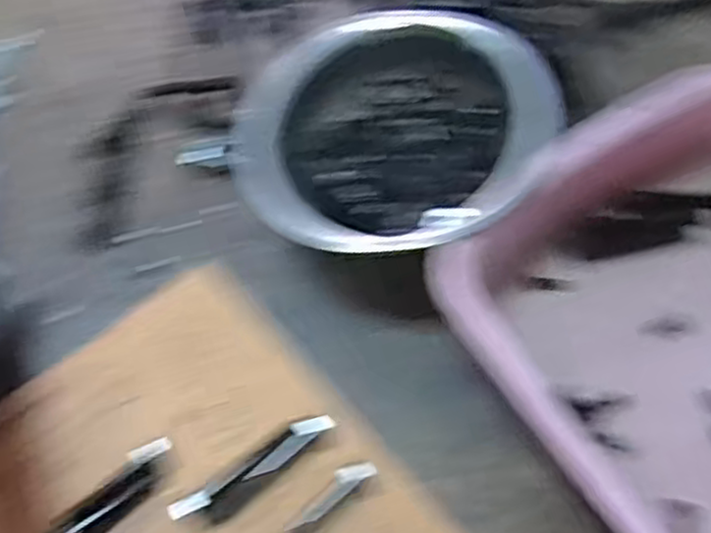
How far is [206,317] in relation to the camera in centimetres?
47.7

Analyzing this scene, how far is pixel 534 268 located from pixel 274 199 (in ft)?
0.521

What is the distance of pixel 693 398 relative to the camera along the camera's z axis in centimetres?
41.0

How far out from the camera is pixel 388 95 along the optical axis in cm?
52.2

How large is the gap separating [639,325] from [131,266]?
0.314m

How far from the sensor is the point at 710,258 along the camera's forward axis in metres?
0.440

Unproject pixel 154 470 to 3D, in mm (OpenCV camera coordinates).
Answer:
(-111, 113, 421)

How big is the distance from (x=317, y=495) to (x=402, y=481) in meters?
0.045

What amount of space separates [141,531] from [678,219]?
35.2cm

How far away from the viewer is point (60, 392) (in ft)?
1.468

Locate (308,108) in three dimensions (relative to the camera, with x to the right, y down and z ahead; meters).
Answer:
(-0.031, -0.106, 0.510)

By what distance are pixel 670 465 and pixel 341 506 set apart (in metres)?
0.173

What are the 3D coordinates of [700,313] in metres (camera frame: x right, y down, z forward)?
(0.195, 0.027, 0.429)

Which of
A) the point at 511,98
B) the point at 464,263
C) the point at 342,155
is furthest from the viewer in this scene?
the point at 342,155

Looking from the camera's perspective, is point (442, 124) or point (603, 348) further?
point (442, 124)

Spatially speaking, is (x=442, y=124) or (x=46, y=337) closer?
(x=46, y=337)

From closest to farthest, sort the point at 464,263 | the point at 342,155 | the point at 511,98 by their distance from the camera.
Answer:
the point at 464,263
the point at 511,98
the point at 342,155

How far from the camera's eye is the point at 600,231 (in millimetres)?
462

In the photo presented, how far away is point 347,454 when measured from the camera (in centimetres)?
41.2

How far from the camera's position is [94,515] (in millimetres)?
401

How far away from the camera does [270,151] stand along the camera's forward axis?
0.476 meters

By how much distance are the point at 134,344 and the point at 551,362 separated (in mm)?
250

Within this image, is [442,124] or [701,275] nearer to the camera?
[701,275]
